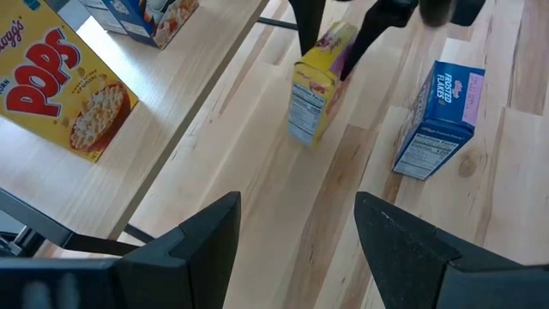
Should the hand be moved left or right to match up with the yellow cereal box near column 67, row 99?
left

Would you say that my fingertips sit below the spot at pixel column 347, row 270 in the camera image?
no

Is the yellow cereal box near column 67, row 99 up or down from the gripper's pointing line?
up

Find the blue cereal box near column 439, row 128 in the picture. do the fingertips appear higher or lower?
lower

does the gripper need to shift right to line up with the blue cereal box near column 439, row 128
yes

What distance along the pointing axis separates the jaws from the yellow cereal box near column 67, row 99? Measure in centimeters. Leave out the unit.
10.6

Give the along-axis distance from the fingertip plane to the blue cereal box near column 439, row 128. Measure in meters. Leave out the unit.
0.135

